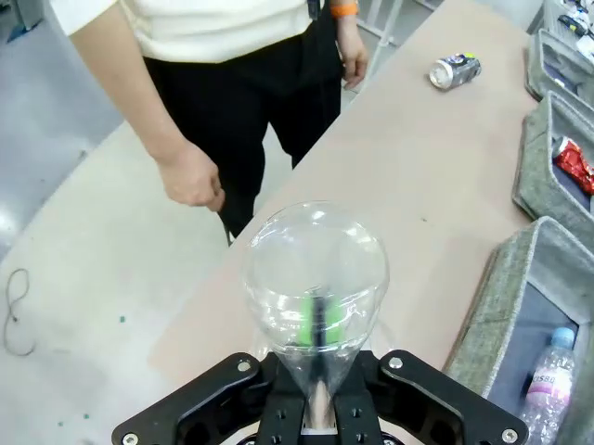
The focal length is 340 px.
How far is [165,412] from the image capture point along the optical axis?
7.8 cm

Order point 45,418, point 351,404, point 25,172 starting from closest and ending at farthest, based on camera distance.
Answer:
point 351,404, point 45,418, point 25,172

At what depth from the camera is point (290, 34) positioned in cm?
47.9

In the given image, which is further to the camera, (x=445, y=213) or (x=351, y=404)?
(x=445, y=213)

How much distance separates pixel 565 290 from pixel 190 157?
0.578 metres

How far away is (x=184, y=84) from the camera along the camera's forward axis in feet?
1.560

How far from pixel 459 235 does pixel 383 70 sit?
34.0 cm

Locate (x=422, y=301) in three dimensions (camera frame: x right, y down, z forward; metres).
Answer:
(0.132, 0.081, 0.344)

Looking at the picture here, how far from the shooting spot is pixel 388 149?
1.474 ft

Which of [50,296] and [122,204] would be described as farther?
[122,204]

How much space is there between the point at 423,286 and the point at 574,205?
0.258 metres

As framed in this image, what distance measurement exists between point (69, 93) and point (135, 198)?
755 mm

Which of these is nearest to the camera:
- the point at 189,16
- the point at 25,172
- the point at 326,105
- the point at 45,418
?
the point at 189,16

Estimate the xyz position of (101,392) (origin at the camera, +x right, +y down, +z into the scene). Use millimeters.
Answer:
(-762, 630, 1012)

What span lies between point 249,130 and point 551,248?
1.731ft

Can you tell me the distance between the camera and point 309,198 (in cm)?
40.0

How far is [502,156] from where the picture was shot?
46.7 cm

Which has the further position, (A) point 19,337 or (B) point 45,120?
(B) point 45,120

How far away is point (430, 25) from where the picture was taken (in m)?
0.683

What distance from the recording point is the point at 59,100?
4.495ft

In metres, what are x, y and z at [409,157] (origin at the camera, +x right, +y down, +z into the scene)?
(0.152, -0.099, 0.445)

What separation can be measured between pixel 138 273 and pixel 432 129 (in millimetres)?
1238

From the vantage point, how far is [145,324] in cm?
116.9
